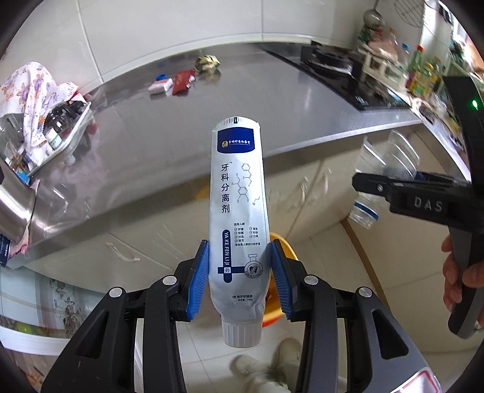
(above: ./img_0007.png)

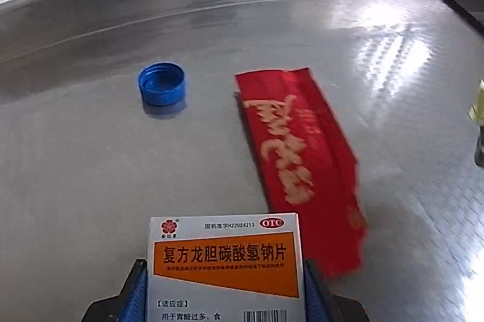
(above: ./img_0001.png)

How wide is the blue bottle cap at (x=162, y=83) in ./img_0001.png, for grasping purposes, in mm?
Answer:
31 millimetres
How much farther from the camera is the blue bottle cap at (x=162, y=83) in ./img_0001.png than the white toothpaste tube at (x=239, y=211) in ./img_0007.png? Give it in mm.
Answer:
123 millimetres
